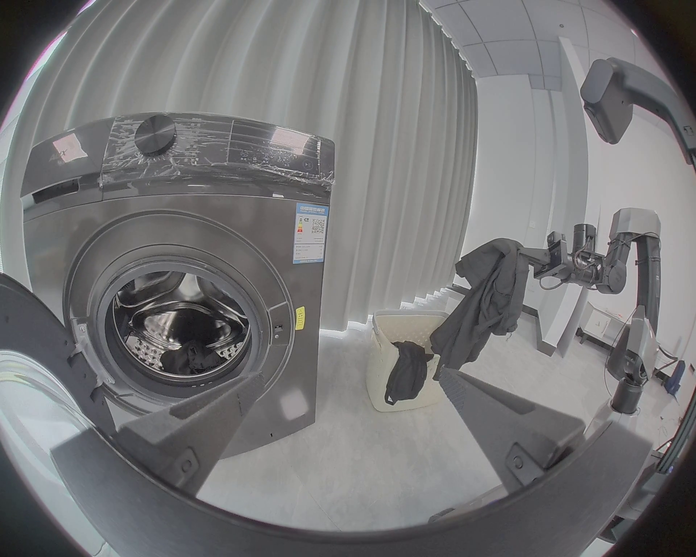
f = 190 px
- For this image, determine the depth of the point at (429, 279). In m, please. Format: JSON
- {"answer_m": 1.699}
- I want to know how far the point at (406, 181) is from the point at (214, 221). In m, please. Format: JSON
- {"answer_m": 1.111}
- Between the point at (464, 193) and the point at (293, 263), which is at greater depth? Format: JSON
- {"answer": "point at (464, 193)"}
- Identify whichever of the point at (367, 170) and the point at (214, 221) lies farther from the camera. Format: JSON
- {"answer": "point at (367, 170)"}
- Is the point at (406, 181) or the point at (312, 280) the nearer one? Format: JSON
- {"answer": "point at (312, 280)"}
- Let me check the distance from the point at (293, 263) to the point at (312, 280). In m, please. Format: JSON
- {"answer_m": 0.056}
